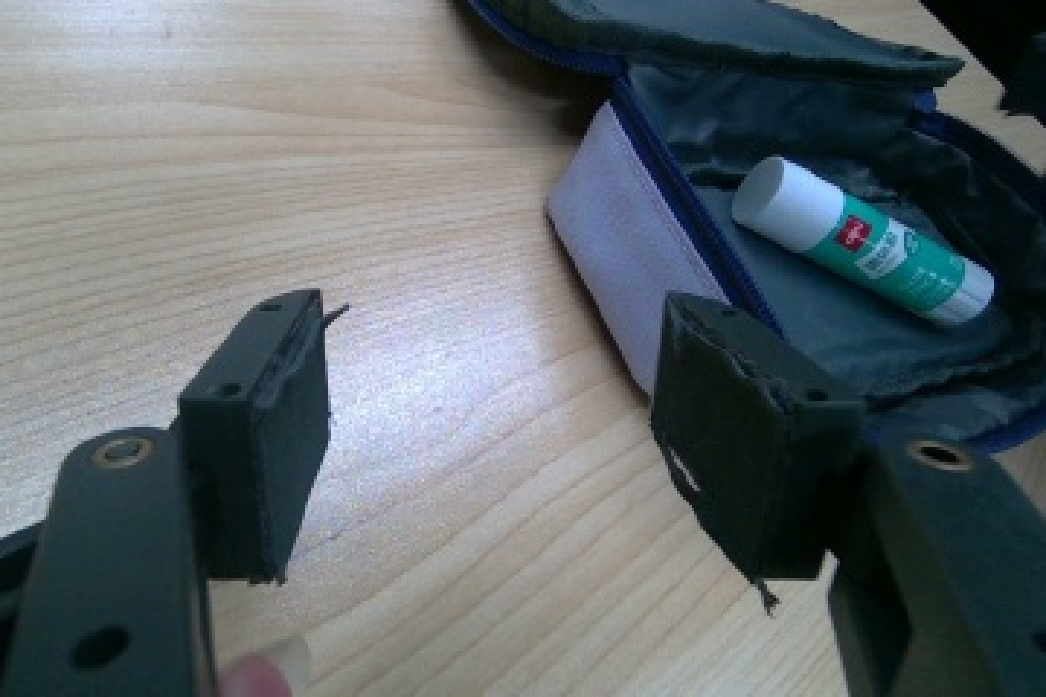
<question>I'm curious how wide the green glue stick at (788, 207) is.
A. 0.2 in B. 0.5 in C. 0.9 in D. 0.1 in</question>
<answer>C</answer>
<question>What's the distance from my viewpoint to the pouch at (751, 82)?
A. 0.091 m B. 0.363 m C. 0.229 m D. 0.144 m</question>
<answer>C</answer>
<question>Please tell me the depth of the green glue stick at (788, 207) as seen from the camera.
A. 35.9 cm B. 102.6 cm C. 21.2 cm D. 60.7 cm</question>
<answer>C</answer>
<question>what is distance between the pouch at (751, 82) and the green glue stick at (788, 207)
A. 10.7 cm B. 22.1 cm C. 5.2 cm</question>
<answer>C</answer>
